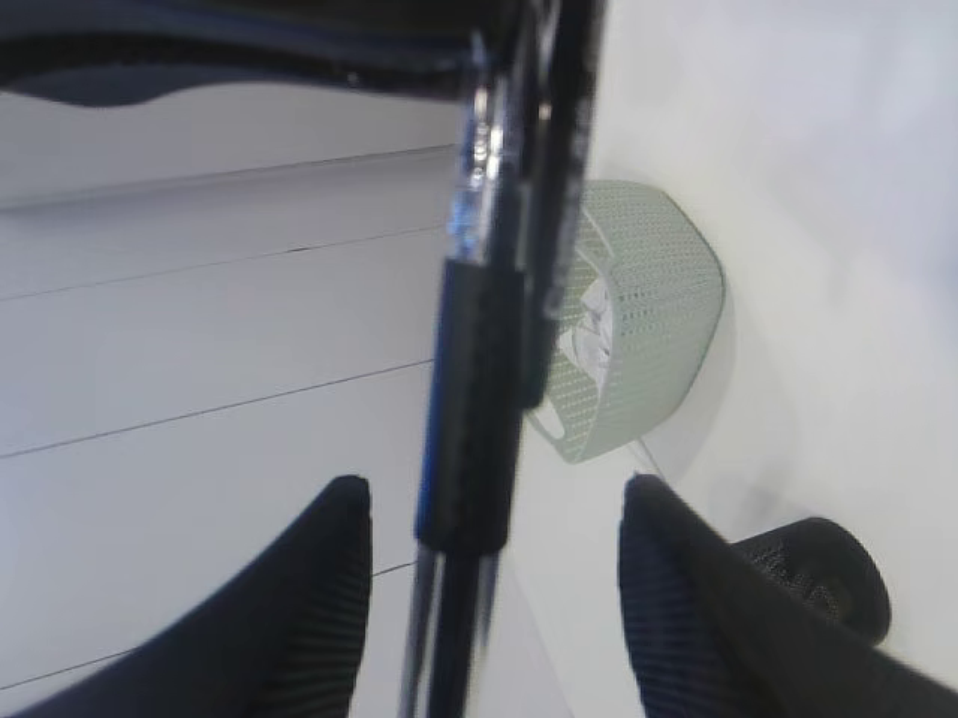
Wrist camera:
Prompt: Fingertips to the pen holder, what's the distance? Write 'None' for anything that's not in the picture.
Response: 0.374 m

